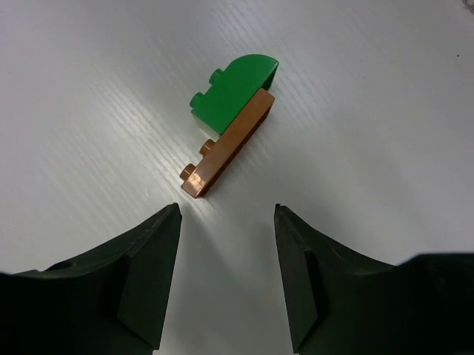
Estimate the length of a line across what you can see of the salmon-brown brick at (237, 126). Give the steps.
True span ≈ 6.3 cm
Edge pixels: (187, 191), (266, 91)
Span in pixels = √((266 − 187)² + (191 − 91)²) = 127 px
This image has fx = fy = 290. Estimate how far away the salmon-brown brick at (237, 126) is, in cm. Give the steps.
Depth = focal length × true span / span in pixels = 290 × 6.3 / 127 = 14.4 cm
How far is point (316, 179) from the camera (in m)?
0.172
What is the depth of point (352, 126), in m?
0.175
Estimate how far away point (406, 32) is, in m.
0.180
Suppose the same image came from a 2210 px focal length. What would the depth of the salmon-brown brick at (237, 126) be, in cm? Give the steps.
Depth = focal length × true span / span in pixels = 2210 × 6.3 / 127 = 109.6 cm
